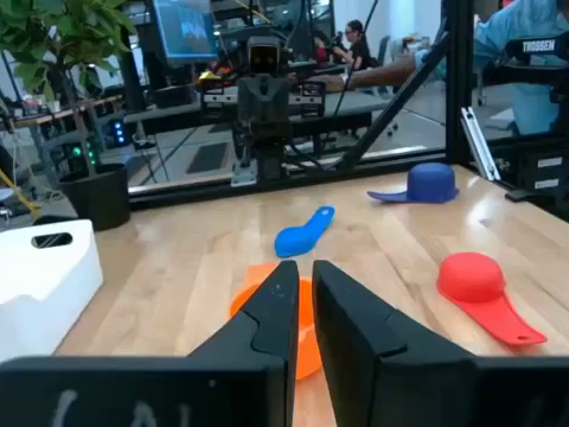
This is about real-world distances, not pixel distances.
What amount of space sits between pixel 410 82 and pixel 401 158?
0.154 m

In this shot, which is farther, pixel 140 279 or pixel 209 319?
pixel 140 279

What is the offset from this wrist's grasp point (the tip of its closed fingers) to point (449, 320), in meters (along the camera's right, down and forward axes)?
(0.141, 0.076, 0.235)

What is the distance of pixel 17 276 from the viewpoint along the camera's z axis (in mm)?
483

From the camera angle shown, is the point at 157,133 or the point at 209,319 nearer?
the point at 209,319

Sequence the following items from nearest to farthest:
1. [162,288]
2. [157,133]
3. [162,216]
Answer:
[162,288] → [162,216] → [157,133]

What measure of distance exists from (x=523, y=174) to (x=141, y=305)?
28.76 inches

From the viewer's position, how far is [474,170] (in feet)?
2.337

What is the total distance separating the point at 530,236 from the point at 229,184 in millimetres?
524

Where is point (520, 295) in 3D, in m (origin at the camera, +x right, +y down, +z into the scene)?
(0.221, 0.077, 0.364)

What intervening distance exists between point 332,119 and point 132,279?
2.679ft

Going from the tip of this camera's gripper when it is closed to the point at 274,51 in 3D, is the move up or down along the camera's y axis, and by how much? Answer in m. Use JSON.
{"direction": "up", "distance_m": 0.255}

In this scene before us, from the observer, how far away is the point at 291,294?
8.2 centimetres

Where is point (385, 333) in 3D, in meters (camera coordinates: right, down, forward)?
(0.017, 0.020, 0.065)

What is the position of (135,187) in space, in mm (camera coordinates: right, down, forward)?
(-334, -57, 847)

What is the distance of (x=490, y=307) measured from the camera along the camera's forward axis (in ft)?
1.146

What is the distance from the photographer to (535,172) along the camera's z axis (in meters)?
0.757

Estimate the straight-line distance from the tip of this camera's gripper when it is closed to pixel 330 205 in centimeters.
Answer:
54.0

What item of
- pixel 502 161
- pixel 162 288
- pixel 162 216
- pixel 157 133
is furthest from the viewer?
pixel 157 133

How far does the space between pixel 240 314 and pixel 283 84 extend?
50.9 cm

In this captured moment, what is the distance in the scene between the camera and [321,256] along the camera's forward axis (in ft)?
1.595

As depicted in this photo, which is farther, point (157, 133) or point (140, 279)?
point (157, 133)

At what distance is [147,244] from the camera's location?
0.592 metres

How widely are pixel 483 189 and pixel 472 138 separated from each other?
4.68 inches

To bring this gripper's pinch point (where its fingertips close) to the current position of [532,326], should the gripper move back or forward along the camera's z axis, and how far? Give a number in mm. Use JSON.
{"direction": "forward", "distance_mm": 214}

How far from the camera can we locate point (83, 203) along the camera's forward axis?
0.644m

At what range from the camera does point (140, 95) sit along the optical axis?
1.165 meters
